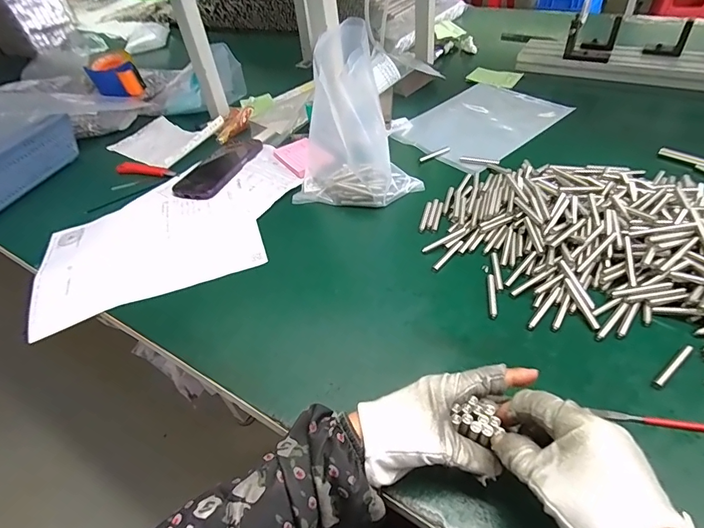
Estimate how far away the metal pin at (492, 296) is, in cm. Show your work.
Edges: (490, 273), (493, 319)
Real size ≈ 4.9 cm
Size in pixels = √((493 - 490)² + (319 - 273)²) = 46 px
Focal length ≈ 420 px
Distance = focal length × real size / size in pixels = 420 × 4.9 / 46 = 44.7 cm
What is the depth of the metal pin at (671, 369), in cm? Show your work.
Edges: (692, 345), (655, 387)
Real size ≈ 4.9 cm
Size in pixels = √((692 - 655)² + (387 - 345)²) = 56 px
Distance = focal length × real size / size in pixels = 420 × 4.9 / 56 = 36.8 cm
